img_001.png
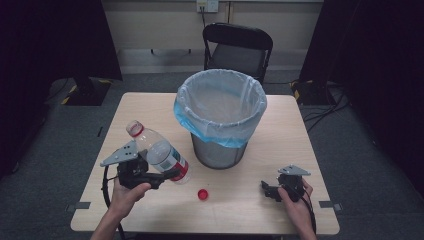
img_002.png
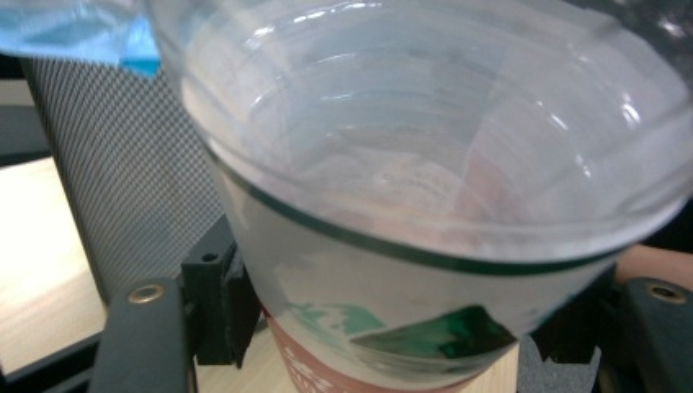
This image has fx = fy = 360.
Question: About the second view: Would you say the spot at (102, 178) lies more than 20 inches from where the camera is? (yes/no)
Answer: No.

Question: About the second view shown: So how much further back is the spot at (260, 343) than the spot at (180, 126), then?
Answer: 4.3 inches.

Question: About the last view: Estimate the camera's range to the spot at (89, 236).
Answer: 9.7 inches.

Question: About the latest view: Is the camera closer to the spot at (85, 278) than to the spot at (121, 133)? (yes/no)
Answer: No.

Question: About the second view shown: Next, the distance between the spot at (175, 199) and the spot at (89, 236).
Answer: 3.6 inches.

